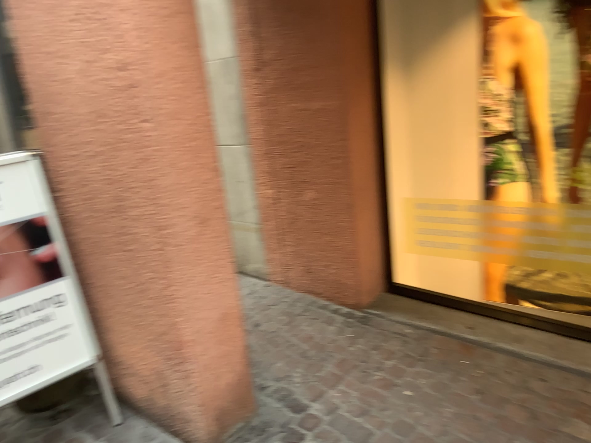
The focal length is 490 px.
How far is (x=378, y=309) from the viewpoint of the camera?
271 centimetres

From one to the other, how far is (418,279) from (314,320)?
3.80ft

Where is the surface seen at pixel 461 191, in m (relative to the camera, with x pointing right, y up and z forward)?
(1.13, 0.20, 3.24)

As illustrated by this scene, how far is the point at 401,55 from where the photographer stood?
3.19 m

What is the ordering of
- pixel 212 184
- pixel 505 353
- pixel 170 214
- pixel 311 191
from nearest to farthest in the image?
1. pixel 170 214
2. pixel 505 353
3. pixel 311 191
4. pixel 212 184

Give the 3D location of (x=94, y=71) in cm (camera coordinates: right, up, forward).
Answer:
(-61, 47, 152)

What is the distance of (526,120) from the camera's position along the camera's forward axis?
2832mm

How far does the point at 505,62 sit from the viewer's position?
2.80 metres

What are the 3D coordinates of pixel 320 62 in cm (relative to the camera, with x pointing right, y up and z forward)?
(15, 80, 246)

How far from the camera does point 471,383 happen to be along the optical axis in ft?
6.96

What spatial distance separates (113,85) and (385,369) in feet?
5.43

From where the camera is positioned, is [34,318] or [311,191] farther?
[311,191]

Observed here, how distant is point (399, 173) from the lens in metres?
3.42

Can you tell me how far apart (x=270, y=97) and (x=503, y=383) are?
1791 millimetres

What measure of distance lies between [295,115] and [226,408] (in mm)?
1474

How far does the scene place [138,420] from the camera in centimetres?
203

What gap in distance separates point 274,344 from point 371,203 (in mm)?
1229

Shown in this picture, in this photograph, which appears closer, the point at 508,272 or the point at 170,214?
the point at 170,214

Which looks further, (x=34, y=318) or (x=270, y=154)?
(x=270, y=154)

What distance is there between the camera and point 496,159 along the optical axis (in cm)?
298

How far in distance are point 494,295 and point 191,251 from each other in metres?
2.15

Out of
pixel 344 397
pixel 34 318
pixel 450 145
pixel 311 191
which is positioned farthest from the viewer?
pixel 450 145

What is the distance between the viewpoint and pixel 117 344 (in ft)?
6.32
